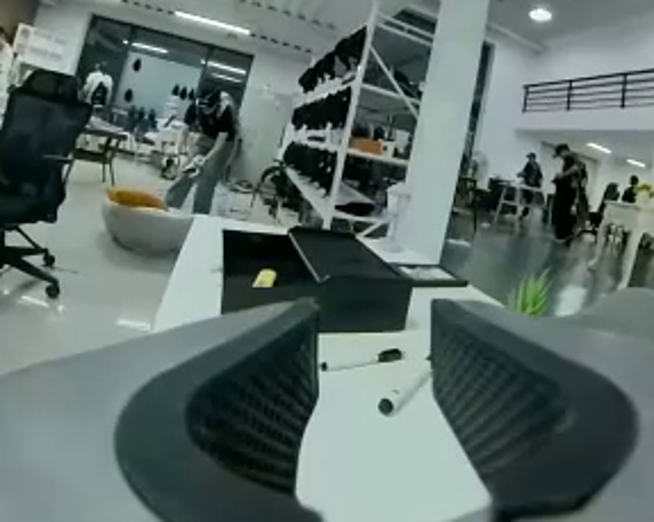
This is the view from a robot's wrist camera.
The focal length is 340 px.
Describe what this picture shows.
Between two dark gripper jaws, a white table holds marker-like pens and an open box, with shelves, an office chair and several people in a large bright room behind it.
how far away is the surface at (96, 338) from the box at (336, 281)
(in millimetres)
1548
How distant is the surface at (431, 142) from the surface at (463, 297)? (in millimetres)
1511
Estimate how far from the lens the box at (336, 281) is. (in millimetres)
469
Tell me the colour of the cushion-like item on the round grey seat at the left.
It is orange.
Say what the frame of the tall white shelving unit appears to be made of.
It appears to be made of painted metal.
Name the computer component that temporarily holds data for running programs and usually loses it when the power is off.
RAM
